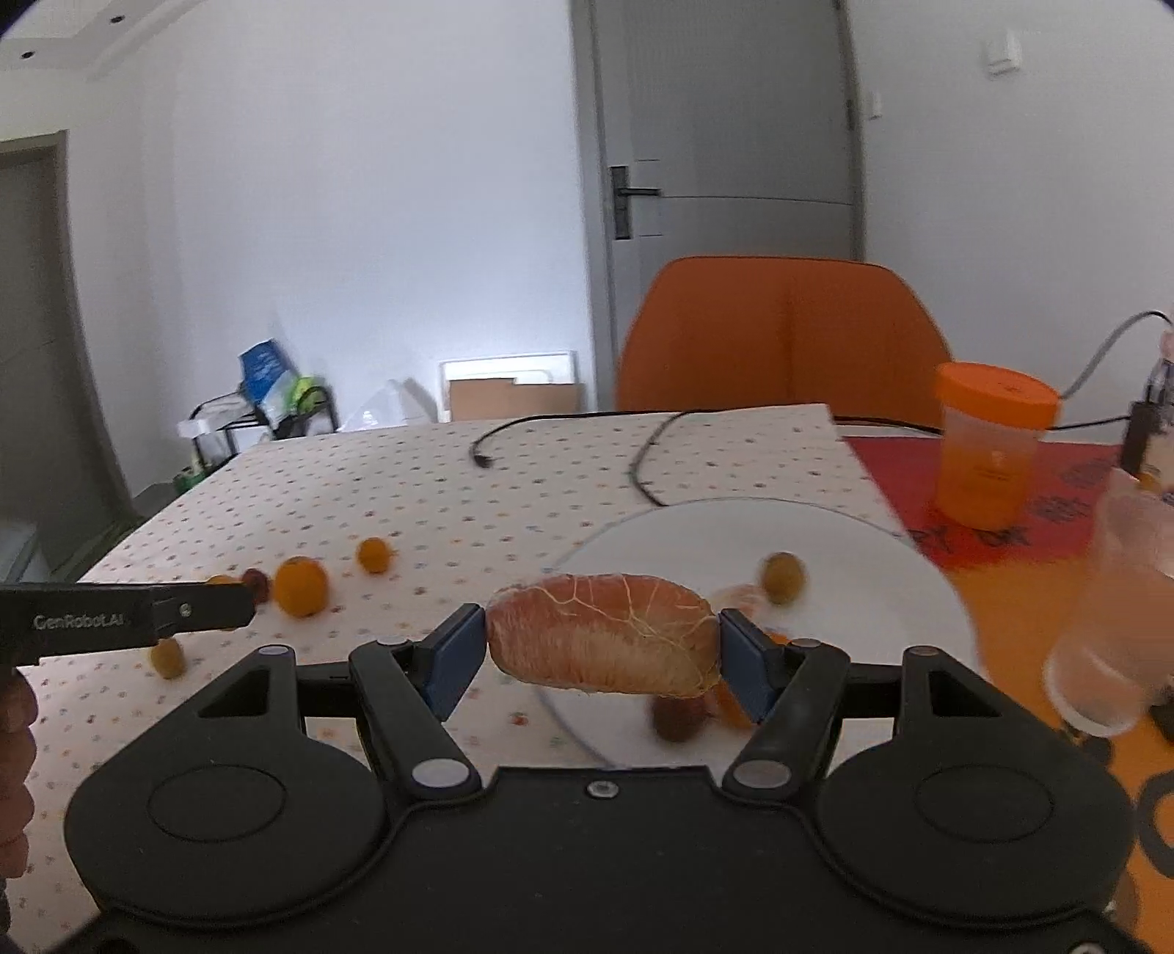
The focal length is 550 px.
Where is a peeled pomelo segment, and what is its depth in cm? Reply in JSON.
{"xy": [602, 644], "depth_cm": 12.6}
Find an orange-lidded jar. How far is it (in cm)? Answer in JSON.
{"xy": [991, 456], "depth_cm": 31.6}
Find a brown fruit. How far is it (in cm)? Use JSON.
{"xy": [673, 720], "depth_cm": 21.4}
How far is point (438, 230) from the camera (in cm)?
159.8
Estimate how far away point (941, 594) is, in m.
0.23
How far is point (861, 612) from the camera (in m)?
0.26
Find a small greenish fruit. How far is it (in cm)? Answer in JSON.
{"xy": [782, 577], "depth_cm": 27.7}
